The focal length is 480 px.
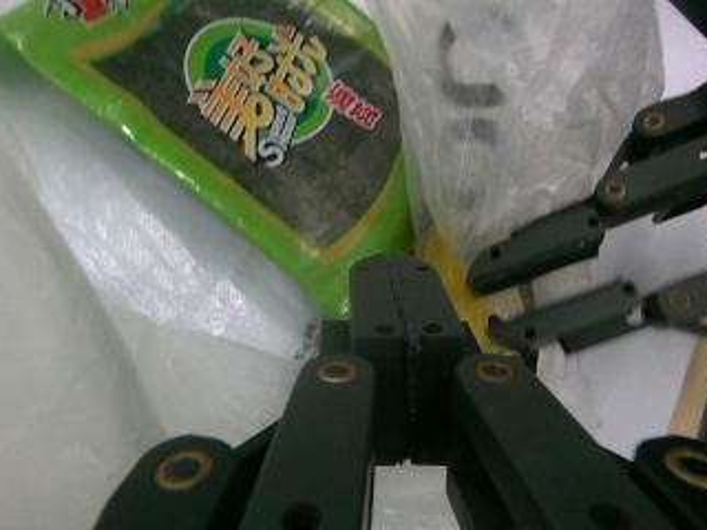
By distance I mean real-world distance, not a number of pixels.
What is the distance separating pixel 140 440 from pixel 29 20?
121 mm

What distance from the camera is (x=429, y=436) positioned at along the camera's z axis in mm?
78

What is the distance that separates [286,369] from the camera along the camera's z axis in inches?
5.94

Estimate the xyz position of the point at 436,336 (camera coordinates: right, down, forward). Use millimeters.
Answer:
(13, 11, 75)

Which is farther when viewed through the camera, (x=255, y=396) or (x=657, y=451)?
(x=255, y=396)

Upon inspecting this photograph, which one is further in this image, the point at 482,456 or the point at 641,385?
the point at 641,385

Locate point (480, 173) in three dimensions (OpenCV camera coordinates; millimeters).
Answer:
(37, -26, 139)

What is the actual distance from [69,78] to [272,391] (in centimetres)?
10.7

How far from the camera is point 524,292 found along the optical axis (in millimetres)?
144

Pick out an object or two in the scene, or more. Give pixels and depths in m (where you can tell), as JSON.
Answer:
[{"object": "green seaweed packet", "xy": [283, 122], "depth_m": 0.159}, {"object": "clear plastic bag", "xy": [16, 332]}]

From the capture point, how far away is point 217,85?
15.4 cm

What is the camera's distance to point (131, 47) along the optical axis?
0.471ft

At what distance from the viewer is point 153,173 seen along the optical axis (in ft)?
0.504

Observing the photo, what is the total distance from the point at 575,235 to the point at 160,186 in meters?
0.124

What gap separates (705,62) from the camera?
12.71 inches

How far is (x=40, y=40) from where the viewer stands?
13.1 centimetres

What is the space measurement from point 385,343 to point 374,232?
0.082 m
